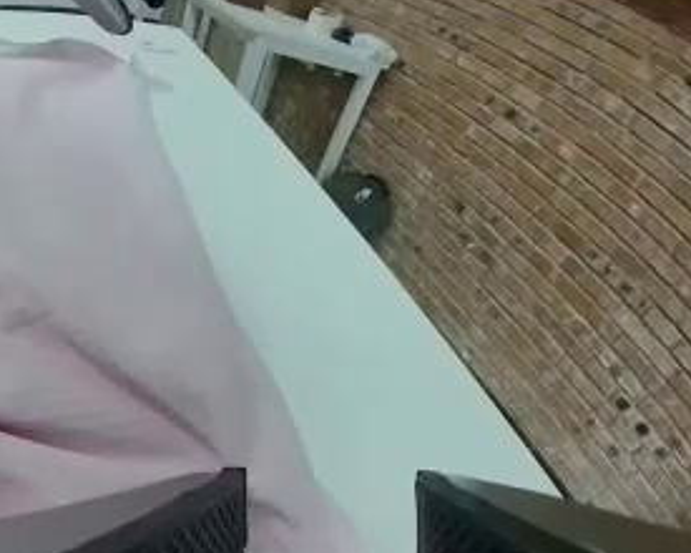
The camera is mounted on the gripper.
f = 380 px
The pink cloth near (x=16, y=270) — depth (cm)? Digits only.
14.7
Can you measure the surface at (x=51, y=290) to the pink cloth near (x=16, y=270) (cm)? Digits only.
2.1
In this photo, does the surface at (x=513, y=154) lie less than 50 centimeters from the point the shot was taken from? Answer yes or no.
no
